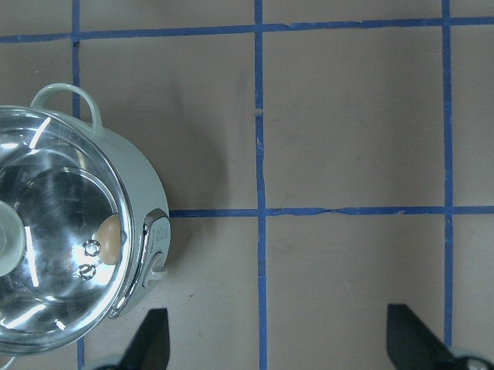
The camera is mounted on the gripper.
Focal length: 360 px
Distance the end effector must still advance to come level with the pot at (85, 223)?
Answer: 0.276 meters
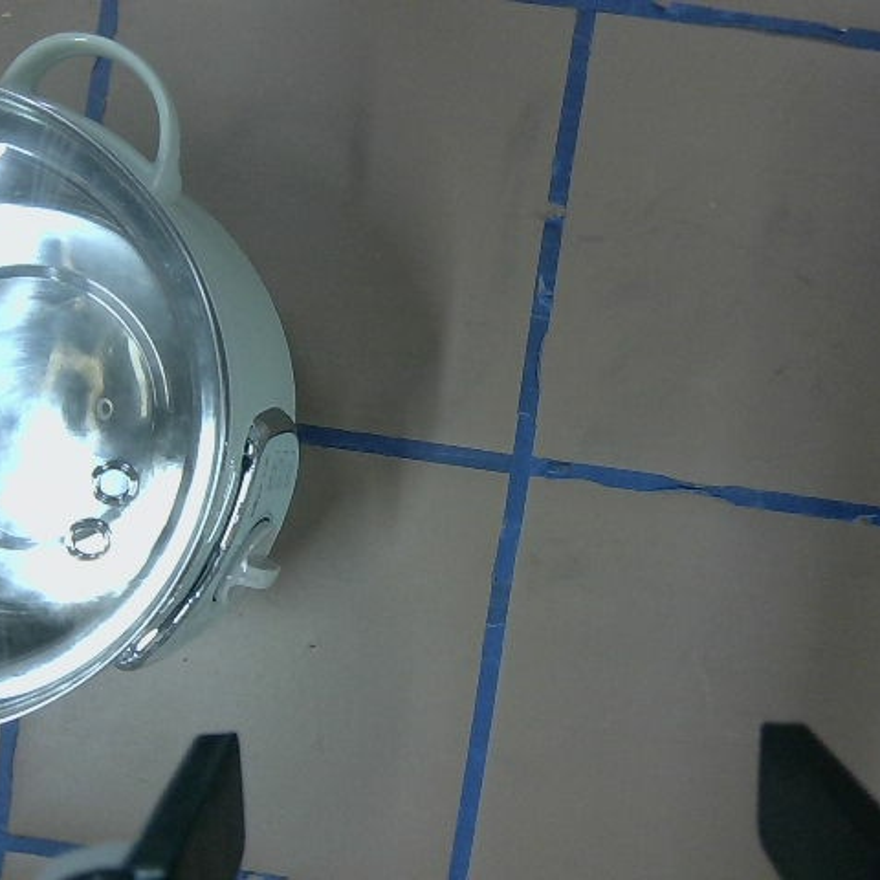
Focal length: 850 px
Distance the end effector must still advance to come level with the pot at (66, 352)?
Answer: 0.248 meters
